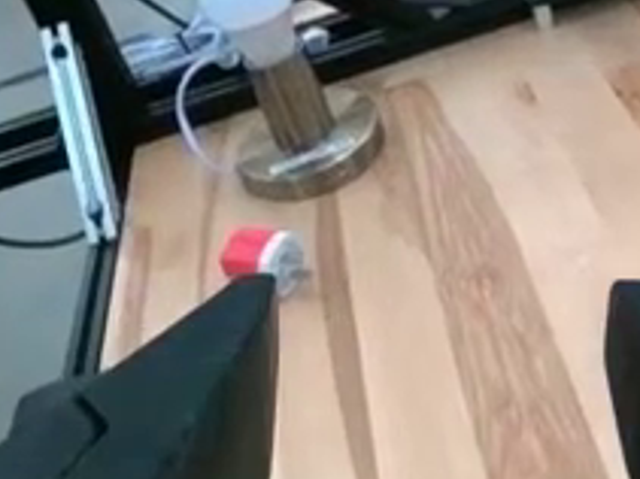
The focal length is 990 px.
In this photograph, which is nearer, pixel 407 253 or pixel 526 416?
pixel 526 416

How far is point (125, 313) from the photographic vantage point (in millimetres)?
575

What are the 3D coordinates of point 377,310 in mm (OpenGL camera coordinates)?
(30, -36, -508)

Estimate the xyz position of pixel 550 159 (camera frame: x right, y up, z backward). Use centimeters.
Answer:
(13.3, 4.7, -56.0)

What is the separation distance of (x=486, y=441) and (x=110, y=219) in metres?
0.319

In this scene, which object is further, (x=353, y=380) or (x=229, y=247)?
(x=229, y=247)

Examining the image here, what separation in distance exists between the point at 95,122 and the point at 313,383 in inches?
11.05

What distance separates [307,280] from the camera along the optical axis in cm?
54.6

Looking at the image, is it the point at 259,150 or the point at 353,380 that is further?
the point at 259,150

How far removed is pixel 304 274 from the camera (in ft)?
1.807

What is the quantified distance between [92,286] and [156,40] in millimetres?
248

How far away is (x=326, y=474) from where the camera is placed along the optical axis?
43.8cm

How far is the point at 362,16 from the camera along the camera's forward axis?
69.4cm

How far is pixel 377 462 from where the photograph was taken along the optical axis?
1.424 ft

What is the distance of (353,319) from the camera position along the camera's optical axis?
510 mm

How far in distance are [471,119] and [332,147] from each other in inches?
3.57

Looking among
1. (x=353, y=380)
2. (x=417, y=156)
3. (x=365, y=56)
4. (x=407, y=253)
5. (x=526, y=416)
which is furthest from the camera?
(x=365, y=56)

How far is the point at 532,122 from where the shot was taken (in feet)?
1.943

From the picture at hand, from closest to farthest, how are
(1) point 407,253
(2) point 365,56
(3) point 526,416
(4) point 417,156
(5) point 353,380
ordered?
(3) point 526,416 < (5) point 353,380 < (1) point 407,253 < (4) point 417,156 < (2) point 365,56

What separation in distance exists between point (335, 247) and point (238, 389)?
476 mm

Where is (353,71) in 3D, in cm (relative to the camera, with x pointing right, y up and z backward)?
(2.5, 12.3, -70.6)

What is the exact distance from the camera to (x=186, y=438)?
2.77 inches

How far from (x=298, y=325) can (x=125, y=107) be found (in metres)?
0.271
